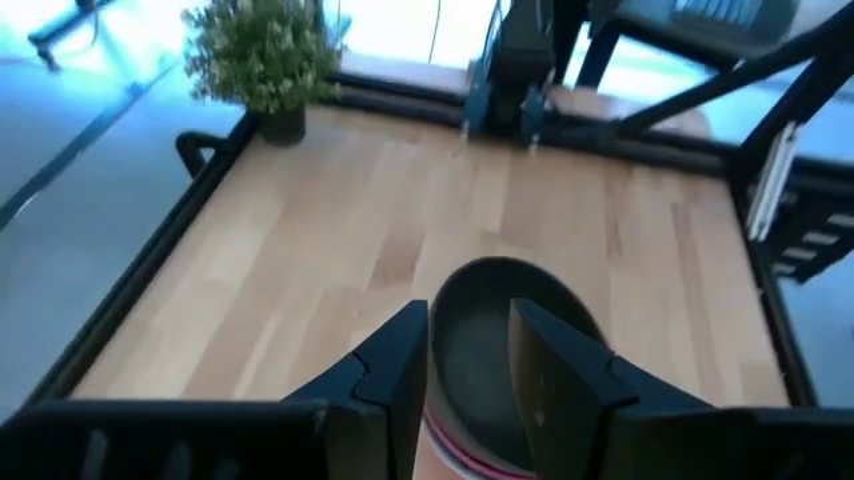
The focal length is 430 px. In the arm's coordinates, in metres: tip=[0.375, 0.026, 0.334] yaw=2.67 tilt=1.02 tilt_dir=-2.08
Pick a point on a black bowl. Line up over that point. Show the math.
Black bowl: at (482, 284)
Where the gripper would land: below the picture
Gap right in the picture ≈ 0.041 m
Gap up in the picture ≈ 0.134 m
Picture right, in the arm's axes = (cos(yaw), sin(yaw)) = (cos(2.67), sin(2.67)) = (-0.891, 0.454)
Picture up, in the arm's axes = (-sin(yaw), cos(yaw)) = (-0.454, -0.891)
Move = gap right · picture right + gap up · picture up = 0.041 · (-0.891, 0.454) + 0.134 · (-0.454, -0.891) = (-0.097, -0.101) m
Target = tip + move = (0.375, 0.026) + (-0.097, -0.101) = (0.278, -0.075) m
Length of the move = √((-0.097)² + (-0.101)²) = 0.140 m
Lined up already (within 0.02 m)? 0.140 ≥ 0.02, so no
